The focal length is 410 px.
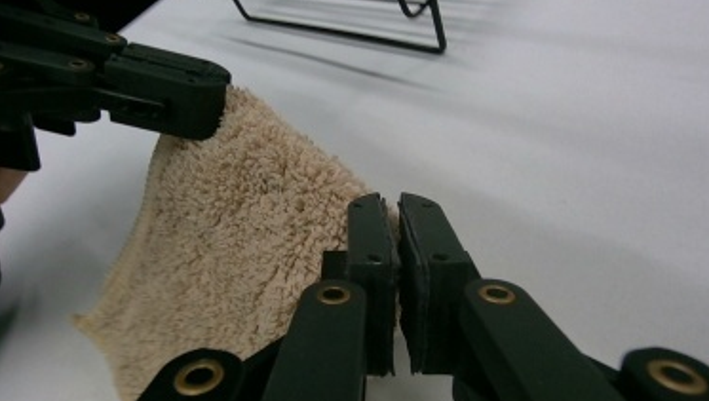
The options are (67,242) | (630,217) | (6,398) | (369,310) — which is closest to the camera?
(369,310)

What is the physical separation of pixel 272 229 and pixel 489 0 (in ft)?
0.674

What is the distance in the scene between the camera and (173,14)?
421 millimetres

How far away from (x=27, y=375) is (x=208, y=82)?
0.177 meters

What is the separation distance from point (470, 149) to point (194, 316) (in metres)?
0.137

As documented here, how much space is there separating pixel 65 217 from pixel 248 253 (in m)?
0.205

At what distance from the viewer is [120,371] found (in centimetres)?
16.8

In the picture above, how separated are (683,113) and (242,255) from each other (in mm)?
181

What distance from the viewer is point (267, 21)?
33.7 cm

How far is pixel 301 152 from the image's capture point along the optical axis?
5.30 inches

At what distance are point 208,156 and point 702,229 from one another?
176mm

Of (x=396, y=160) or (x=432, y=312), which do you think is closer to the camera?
(x=432, y=312)

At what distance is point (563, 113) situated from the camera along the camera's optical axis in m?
0.185

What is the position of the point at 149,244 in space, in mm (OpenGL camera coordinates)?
(-86, -18, -172)

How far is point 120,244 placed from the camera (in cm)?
23.8

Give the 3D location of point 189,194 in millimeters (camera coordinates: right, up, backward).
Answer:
(-65, 2, -161)

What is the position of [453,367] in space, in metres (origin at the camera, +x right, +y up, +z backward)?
(0.019, -0.032, -0.078)

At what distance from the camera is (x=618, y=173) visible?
15.9 cm

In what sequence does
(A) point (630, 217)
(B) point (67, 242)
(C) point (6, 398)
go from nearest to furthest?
(A) point (630, 217), (C) point (6, 398), (B) point (67, 242)

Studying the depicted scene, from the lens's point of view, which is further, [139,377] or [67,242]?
[67,242]

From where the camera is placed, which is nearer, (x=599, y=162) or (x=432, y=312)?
(x=432, y=312)

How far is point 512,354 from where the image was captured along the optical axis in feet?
0.179

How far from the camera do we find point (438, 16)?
0.711 feet
